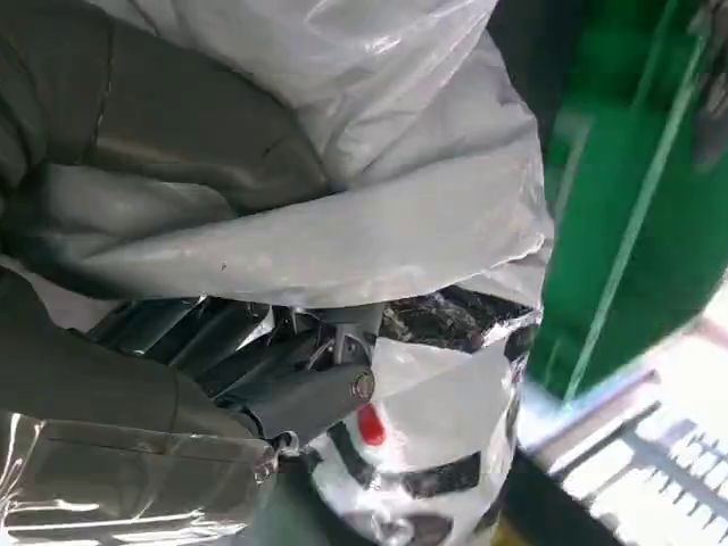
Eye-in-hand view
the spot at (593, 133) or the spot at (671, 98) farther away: spot at (593, 133)
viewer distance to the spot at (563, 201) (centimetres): 43.3
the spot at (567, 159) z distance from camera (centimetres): 41.4
